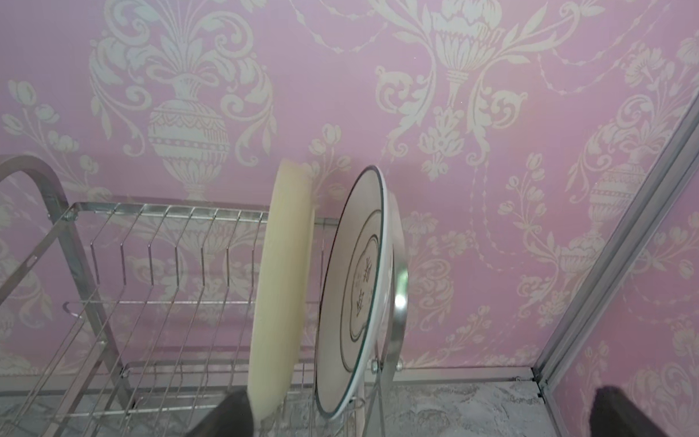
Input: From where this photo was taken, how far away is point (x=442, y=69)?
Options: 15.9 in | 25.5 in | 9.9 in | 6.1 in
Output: 15.9 in
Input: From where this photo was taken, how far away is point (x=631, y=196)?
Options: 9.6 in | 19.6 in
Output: 19.6 in
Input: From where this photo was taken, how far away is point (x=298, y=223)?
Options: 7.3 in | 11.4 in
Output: 11.4 in
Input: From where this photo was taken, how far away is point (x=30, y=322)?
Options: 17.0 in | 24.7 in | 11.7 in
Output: 24.7 in
